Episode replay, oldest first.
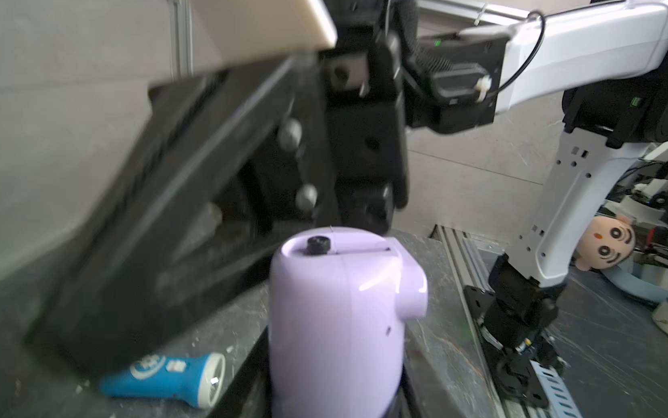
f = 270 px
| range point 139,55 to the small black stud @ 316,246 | 69.0cm. |
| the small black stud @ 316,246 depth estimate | 7.1cm. |
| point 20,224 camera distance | 42.8cm. |
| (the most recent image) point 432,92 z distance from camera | 15.6cm. |
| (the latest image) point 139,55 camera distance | 54.2cm. |
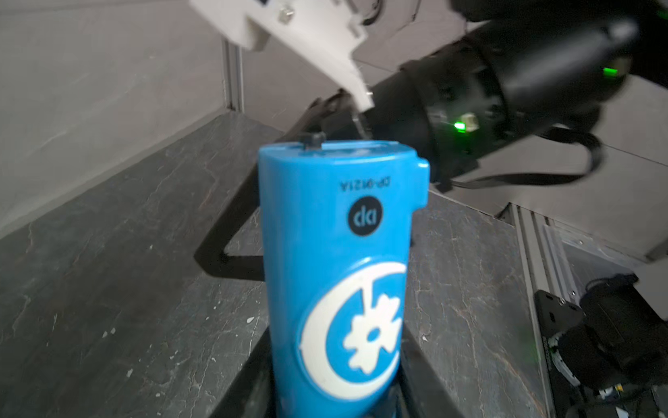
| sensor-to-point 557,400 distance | 34.7cm. |
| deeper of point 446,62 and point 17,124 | Point 17,124. |
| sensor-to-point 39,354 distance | 29.0cm. |
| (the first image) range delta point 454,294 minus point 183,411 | 23.8cm. |
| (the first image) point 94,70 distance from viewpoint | 46.7cm. |
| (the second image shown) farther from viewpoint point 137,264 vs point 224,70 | Point 224,70. |
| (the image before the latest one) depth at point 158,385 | 30.2cm. |
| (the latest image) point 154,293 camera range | 34.8cm. |
